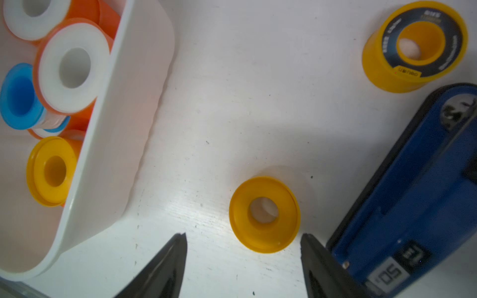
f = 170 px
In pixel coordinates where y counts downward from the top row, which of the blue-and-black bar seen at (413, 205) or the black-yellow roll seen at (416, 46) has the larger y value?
The blue-and-black bar
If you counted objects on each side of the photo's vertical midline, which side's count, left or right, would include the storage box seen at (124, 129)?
Left
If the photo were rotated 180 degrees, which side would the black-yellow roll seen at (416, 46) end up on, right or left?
Left
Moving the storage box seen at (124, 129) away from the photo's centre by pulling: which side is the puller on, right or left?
Left
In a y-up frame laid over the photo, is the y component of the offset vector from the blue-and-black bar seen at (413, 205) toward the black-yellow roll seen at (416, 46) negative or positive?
Positive
